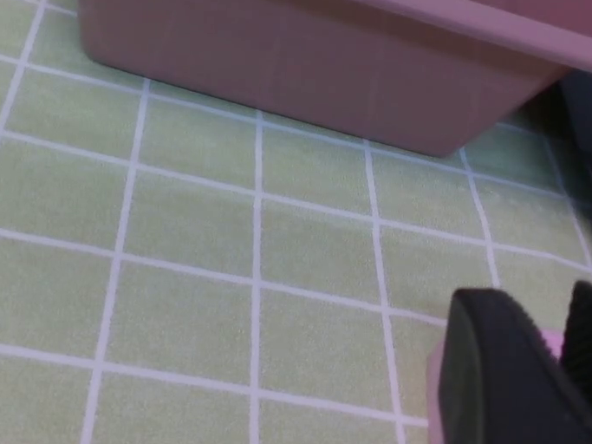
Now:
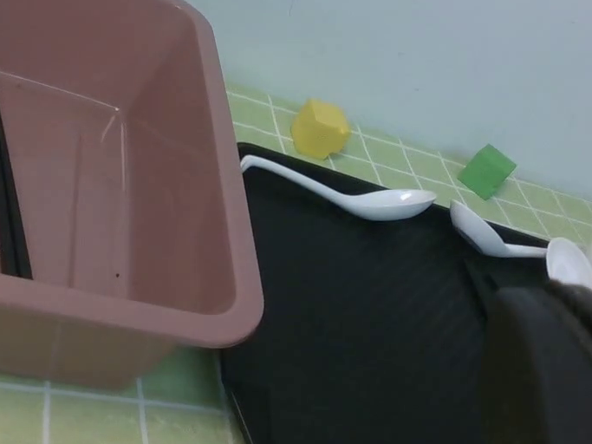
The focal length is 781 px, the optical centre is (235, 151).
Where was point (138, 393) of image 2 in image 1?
[464, 164]
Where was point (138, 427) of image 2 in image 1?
[470, 197]
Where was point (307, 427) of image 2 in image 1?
out of view
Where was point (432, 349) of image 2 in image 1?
out of view
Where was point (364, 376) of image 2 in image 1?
out of view
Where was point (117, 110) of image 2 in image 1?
out of view
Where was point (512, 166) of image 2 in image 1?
out of view
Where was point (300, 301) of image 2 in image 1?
out of view
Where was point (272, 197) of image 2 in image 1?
out of view
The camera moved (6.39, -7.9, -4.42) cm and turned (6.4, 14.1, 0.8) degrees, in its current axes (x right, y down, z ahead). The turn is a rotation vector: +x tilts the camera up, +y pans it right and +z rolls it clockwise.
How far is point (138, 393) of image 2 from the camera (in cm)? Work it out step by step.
Match in image 1: (464, 164)
Lens distortion: small
Without the rotation = (464, 164) rotated by (-6.4, -14.1, -0.8) degrees = (267, 248)
Shift in y = 248 - 393 = -145 px
Pixels from centre = 248 - 151 = 97 px
Depth = (focal length · move down - pixels from centre · move ahead) / shift = (781 · (-7.9) - 97 · (-4.42)) / (-145) = (-6169.9 - (-428.74)) / (-145) = -5741.16 / (-145) = 39.6 cm
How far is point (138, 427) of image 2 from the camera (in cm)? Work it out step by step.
Match in image 1: (470, 197)
Lens distortion: small
Without the rotation = (470, 197) rotated by (-6.4, -14.1, -0.8) degrees = (274, 280)
Shift in y = 280 - 427 = -147 px
Pixels from centre = 280 - 151 = 129 px
Depth = (focal length · move down - pixels from centre · move ahead) / shift = (781 · (-7.9) - 129 · (-4.42)) / (-147) = (-6169.9 - (-570.18)) / (-147) = -5599.72 / (-147) = 38.1 cm
